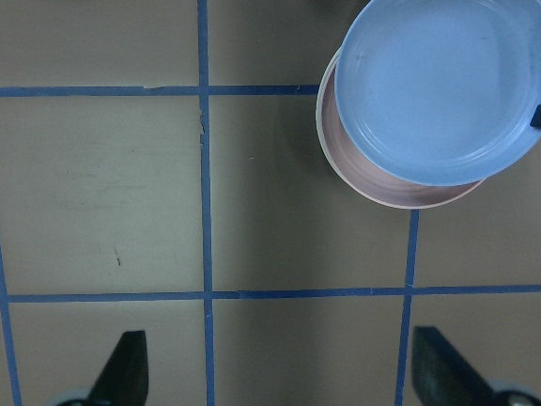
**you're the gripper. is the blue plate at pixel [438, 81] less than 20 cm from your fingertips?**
No.

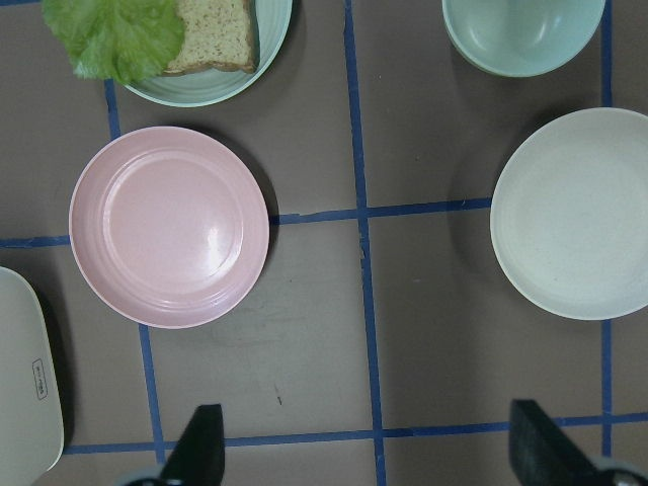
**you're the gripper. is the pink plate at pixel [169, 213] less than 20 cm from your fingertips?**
No.

